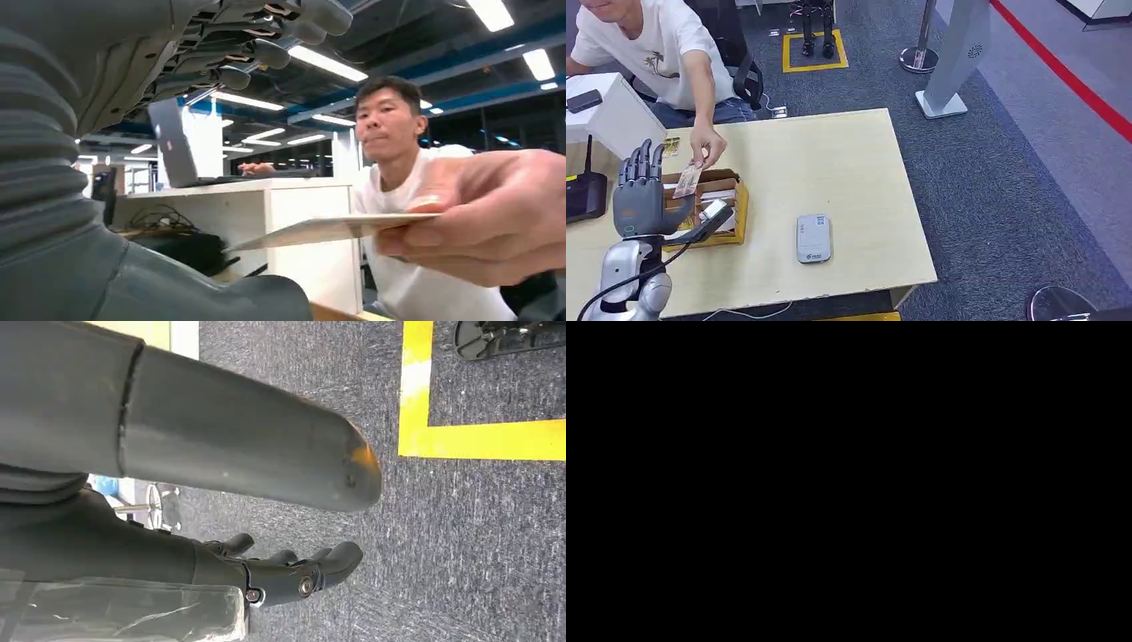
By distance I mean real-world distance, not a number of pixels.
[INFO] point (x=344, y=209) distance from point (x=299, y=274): 147 mm
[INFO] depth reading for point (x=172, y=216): 978 mm
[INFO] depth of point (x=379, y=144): 701 mm
